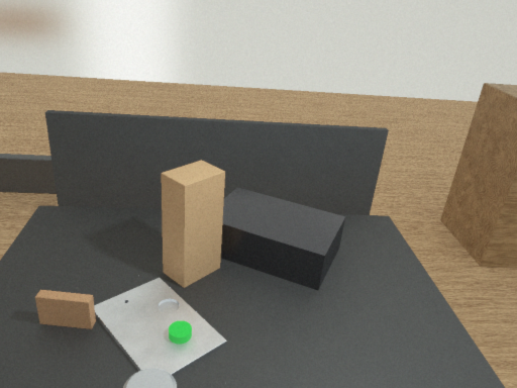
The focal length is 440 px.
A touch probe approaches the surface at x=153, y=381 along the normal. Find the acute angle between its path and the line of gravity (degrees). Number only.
0

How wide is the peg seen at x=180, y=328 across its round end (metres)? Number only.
0.035

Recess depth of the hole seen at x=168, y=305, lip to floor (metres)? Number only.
0.006

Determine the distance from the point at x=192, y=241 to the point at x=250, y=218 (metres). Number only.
0.148

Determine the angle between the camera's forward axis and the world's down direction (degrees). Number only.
63

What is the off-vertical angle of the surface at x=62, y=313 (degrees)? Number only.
0

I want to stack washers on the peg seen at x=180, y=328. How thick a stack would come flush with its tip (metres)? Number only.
0.013

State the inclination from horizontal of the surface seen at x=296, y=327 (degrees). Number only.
0

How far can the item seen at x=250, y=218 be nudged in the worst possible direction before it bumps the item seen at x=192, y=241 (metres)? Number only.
0.009

